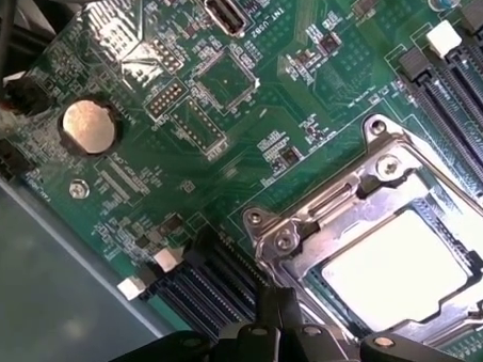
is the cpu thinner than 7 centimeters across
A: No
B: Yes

B

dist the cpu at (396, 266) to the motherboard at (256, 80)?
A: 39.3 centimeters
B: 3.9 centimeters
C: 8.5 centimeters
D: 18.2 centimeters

C

